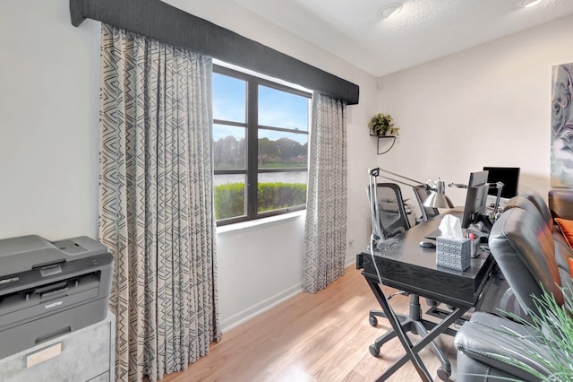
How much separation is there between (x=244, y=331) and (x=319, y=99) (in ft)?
7.32

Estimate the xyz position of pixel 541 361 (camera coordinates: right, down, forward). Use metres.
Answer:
(0.49, 0.33, 0.56)

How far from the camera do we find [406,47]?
3318 mm

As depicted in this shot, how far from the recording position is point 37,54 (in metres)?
1.36

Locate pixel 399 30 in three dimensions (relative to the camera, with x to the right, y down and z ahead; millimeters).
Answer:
(1126, -1598, 2881)

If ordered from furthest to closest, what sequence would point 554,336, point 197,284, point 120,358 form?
point 197,284
point 120,358
point 554,336

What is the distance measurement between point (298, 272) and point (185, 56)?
218 cm

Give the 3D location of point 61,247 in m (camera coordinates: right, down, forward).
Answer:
(-1.04, 0.26, 1.34)

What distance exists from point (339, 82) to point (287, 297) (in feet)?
7.49

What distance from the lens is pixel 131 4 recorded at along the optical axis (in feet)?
4.91

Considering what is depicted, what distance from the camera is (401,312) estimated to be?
2.56 m

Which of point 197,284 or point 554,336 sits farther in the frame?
point 197,284

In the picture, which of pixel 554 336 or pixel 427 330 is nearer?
pixel 554 336

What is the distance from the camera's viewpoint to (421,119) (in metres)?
3.96

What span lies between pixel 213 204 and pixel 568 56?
3.97 m

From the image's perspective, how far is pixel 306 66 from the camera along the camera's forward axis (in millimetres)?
2660

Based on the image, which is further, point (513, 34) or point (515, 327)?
point (513, 34)

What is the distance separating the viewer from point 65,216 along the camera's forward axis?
58.0 inches

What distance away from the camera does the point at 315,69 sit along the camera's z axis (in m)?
2.76

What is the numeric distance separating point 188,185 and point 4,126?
880 mm

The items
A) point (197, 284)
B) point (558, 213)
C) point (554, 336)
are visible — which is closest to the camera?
point (554, 336)

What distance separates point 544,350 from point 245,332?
201cm

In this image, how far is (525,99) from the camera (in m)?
3.30
